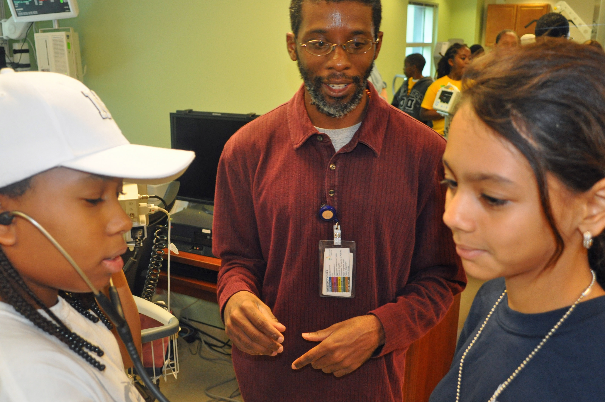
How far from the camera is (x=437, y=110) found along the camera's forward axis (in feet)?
7.78

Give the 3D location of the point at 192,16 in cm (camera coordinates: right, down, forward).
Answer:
(-62, -103, 304)

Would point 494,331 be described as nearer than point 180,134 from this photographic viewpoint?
Yes

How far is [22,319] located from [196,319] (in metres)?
2.89

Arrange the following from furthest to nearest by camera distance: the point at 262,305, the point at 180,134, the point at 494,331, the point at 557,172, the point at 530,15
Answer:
the point at 180,134 > the point at 530,15 > the point at 262,305 > the point at 494,331 > the point at 557,172

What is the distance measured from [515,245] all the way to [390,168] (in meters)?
0.51

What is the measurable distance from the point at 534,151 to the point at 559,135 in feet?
0.12

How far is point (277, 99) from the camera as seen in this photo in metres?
2.95

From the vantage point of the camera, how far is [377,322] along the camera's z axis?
1.14 metres

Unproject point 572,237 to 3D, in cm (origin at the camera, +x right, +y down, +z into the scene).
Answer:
(37, 5, 76)

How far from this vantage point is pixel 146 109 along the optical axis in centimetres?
334

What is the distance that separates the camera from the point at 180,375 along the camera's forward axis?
2.87 metres

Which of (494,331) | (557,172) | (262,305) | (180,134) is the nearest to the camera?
(557,172)

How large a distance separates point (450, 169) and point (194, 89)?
2556mm

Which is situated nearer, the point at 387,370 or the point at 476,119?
the point at 476,119

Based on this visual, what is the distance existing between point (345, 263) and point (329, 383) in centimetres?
30

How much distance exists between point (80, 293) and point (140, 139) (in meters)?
2.68

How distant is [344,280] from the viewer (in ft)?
3.97

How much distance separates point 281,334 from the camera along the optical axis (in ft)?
3.64

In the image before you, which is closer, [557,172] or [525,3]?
[557,172]

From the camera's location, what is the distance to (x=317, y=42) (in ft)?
4.23

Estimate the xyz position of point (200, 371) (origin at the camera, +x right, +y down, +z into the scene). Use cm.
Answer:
(-56, 93, 290)

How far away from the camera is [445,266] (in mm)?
1299
